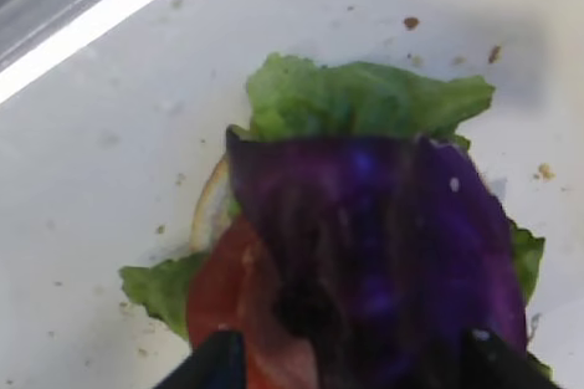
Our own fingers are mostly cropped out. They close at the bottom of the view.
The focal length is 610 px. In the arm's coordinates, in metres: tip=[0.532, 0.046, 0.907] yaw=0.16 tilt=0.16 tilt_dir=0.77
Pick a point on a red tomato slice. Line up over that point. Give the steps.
Red tomato slice: pixel (230, 296)
Spot straight below the gripper: (354, 374)
Error right in the image ≈ -0.026 m
Error up in the image ≈ 0.005 m
Image right, in the arm's axes = (cos(yaw), sin(yaw)) = (cos(0.16), sin(0.16)) = (0.987, 0.159)
Image up, in the arm's axes = (-sin(yaw), cos(yaw)) = (-0.159, 0.987)
Move = error right * image right + error up * image up = -0.026 * (0.987, 0.159) + 0.005 * (-0.159, 0.987) = (-0.026, 0.001) m
Goal = tip + move = (0.532, 0.046) + (-0.026, 0.001) = (0.506, 0.047) m
Distance to move = sqrt((-0.026)^2 + 0.001^2) = 0.026 m
Lined up already (within 0.02 m)? 0.026 >= 0.02, so no
